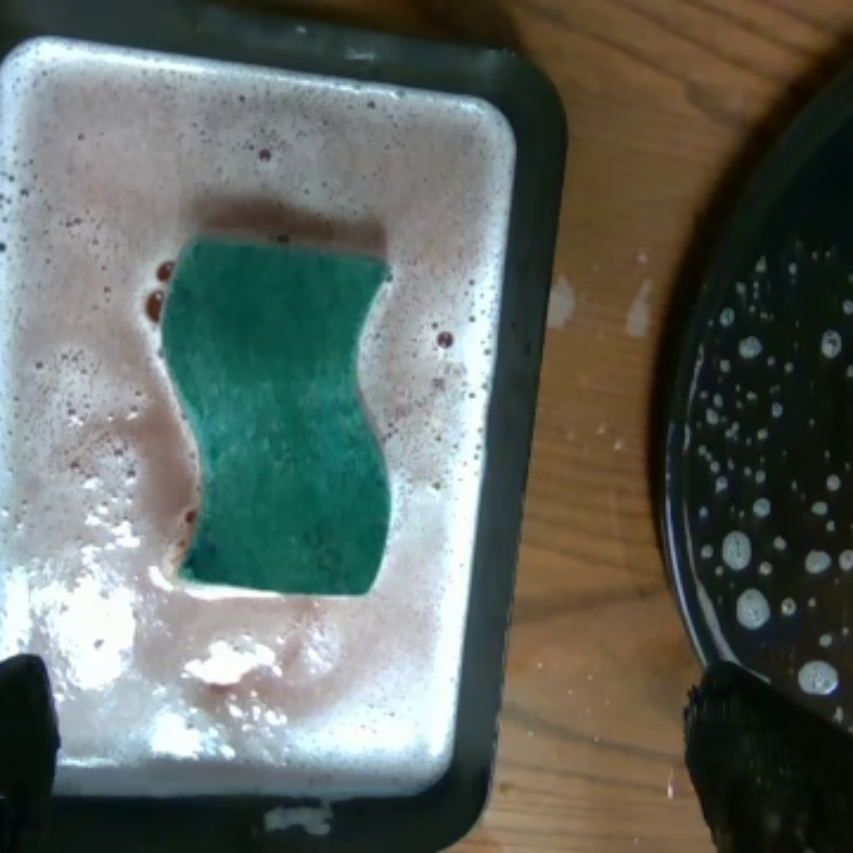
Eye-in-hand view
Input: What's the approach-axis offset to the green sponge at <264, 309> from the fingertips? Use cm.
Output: 16.7 cm
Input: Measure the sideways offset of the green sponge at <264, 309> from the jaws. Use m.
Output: Left by 0.035 m
